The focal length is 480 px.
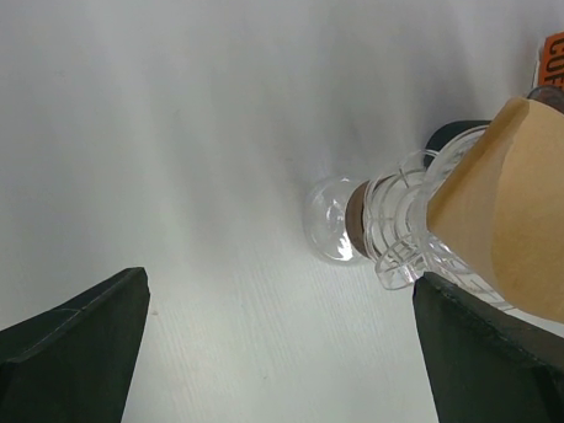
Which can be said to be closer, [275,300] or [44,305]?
[44,305]

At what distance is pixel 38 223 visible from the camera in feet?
1.289

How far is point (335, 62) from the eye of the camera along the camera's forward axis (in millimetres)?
474

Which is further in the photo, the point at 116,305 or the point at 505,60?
the point at 505,60

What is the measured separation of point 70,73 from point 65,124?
4.4 centimetres

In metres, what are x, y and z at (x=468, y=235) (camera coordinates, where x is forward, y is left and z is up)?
(0.243, -0.094, -0.012)

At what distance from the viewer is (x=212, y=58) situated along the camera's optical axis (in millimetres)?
439

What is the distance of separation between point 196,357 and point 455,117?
358 millimetres

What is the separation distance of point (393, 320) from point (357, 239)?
0.494 ft

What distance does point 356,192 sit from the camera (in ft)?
1.272

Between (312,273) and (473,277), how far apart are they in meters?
0.221

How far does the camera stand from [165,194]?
1.390 ft

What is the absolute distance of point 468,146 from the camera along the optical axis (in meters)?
0.258

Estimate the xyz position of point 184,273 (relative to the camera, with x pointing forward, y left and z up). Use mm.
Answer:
(426, 87, -55)

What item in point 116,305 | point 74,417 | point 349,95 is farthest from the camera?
point 349,95

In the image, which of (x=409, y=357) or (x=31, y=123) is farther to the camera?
(x=409, y=357)

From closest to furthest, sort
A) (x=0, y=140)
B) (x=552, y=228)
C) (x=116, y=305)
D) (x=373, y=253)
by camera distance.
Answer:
(x=116, y=305)
(x=552, y=228)
(x=373, y=253)
(x=0, y=140)

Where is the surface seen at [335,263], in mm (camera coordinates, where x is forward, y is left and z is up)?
(469, -52, -51)

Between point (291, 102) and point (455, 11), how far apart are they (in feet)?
0.701

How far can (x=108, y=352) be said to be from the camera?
11.6cm

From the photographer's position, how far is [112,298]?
0.119 meters

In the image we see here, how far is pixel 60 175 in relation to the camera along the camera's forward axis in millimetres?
399

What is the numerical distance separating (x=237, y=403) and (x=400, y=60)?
0.373 m
